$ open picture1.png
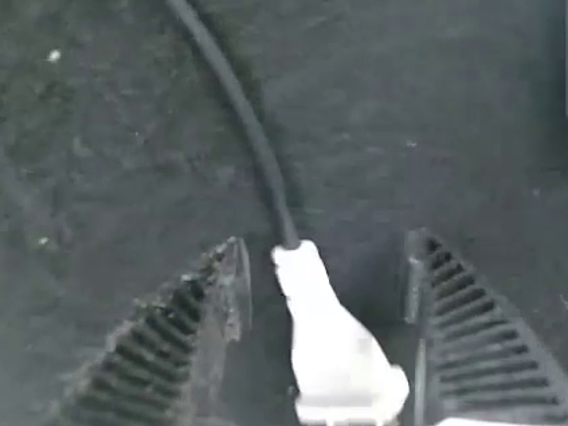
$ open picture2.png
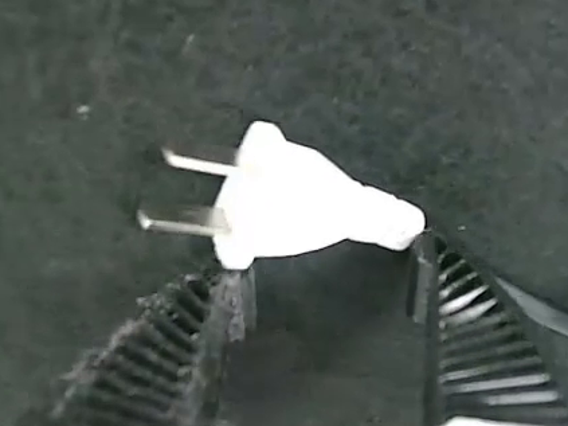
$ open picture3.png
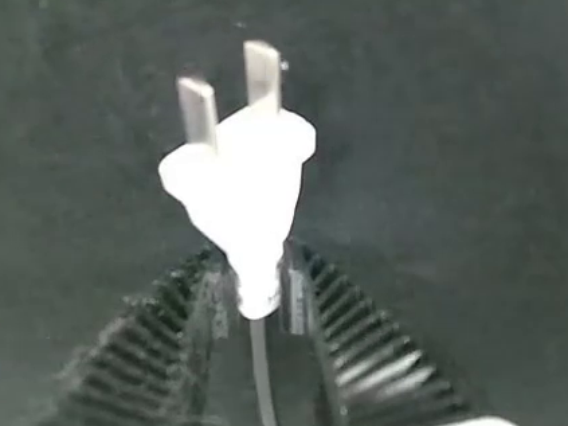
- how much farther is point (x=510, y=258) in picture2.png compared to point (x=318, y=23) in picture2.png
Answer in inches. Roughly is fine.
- The difference in camera distance, point (x=510, y=258) in picture2.png minus point (x=318, y=23) in picture2.png, is 1 inch.
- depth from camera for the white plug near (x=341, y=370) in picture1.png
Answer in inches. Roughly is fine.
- The image puts the white plug near (x=341, y=370) in picture1.png at a depth of 5 inches.
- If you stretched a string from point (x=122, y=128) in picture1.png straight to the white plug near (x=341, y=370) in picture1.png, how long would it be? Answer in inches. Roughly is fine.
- The straight-line distance between point (x=122, y=128) in picture1.png and the white plug near (x=341, y=370) in picture1.png is 3 inches.
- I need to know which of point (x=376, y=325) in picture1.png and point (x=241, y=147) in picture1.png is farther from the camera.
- Out of point (x=376, y=325) in picture1.png and point (x=241, y=147) in picture1.png, the one further from the camera is point (x=376, y=325) in picture1.png.
